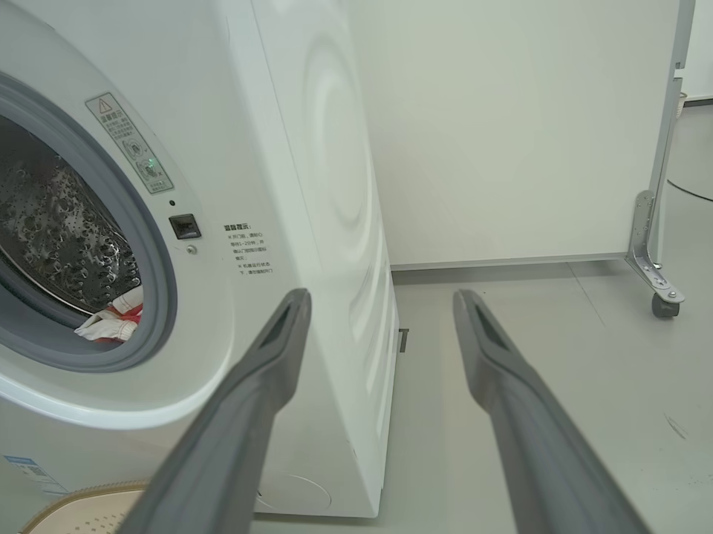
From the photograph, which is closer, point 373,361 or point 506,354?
point 506,354

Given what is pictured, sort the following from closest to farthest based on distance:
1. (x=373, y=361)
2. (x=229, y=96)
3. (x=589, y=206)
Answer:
(x=229, y=96) < (x=373, y=361) < (x=589, y=206)

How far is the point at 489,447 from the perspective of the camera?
568mm

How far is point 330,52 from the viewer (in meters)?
0.424

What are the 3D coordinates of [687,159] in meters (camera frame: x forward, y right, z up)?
(1.442, 1.395, 0.453)

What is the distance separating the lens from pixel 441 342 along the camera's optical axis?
80.4cm

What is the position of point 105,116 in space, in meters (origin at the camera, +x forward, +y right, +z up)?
(0.269, -0.186, 0.112)

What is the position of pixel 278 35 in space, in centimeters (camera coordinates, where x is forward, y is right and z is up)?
(28.1, -6.0, 18.0)

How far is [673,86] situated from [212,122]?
837 mm

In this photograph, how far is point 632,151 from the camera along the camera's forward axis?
0.720 m

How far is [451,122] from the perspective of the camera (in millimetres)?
757

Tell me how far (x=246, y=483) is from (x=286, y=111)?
11.04 inches

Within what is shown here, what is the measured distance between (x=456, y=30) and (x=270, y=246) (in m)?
0.626

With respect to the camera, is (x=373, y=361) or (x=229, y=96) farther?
(x=373, y=361)

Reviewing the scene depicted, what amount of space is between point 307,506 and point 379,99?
2.410ft

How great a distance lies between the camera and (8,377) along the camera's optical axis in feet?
1.495

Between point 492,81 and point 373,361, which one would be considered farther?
point 492,81

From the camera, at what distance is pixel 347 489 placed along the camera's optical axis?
0.451 meters

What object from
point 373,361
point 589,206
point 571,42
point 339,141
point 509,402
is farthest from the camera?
point 589,206

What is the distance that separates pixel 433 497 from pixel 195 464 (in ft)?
1.871

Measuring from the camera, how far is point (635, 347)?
686mm

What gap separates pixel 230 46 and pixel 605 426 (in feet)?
2.316

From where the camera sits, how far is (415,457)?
57.9 centimetres
